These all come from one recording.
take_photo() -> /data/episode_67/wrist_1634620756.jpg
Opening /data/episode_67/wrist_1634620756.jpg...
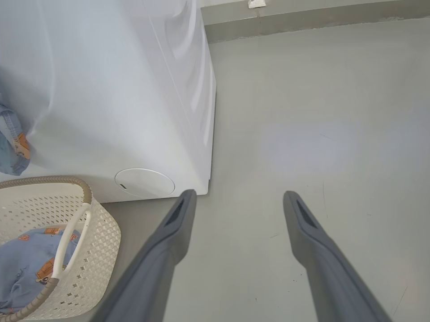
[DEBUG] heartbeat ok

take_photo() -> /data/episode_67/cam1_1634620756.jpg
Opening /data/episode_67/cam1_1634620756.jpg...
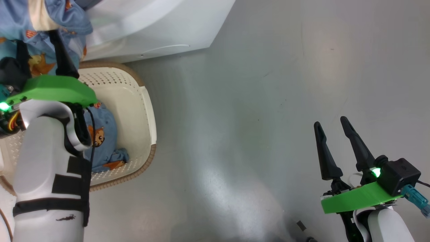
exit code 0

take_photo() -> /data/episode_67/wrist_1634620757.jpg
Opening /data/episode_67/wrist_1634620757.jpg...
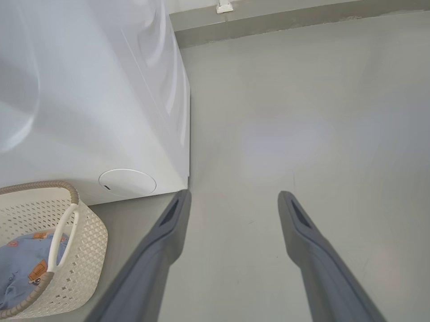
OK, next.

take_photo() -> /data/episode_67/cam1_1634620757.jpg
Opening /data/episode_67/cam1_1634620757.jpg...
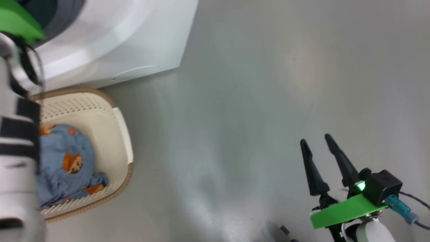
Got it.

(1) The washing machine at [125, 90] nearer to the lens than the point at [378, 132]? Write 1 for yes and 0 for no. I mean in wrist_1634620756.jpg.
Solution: 1
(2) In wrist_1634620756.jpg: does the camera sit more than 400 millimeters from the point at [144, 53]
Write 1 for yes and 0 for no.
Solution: 0
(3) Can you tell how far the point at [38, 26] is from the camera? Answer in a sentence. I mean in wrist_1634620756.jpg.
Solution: The point at [38, 26] is at a depth of 209 millimeters.
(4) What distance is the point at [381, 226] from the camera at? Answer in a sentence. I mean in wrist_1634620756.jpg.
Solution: The depth of the point at [381, 226] is 348 millimeters.
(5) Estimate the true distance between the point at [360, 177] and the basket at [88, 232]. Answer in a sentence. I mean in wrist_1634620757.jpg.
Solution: The distance separating the point at [360, 177] and the basket at [88, 232] is roughly 522 millimeters.
